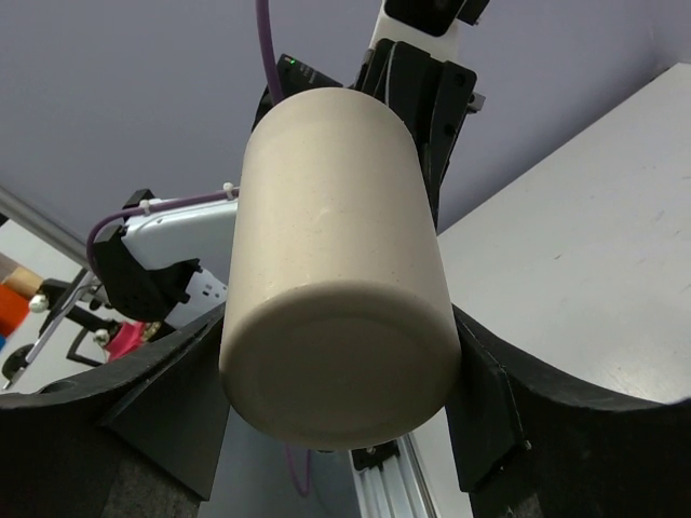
Q1. Work out which of the spot at pixel (502, 502) and the spot at pixel (665, 126) is closer to the camera.
A1. spot at pixel (502, 502)

Q2. Depth estimate for the spot at pixel (339, 495), please. Report lengths in cm.
A2. 59.0

Q3. Is the spot at pixel (252, 194) or the spot at pixel (213, 264) the nearer one?
A3. spot at pixel (252, 194)

Q4. Checking: how far is the spot at pixel (665, 126) from the spot at pixel (536, 367)? Report lengths in cm.
A4. 76.9

Q5. In this picture, how far from the camera is the spot at pixel (329, 386)? Report lengths in cm.
A5. 11.0

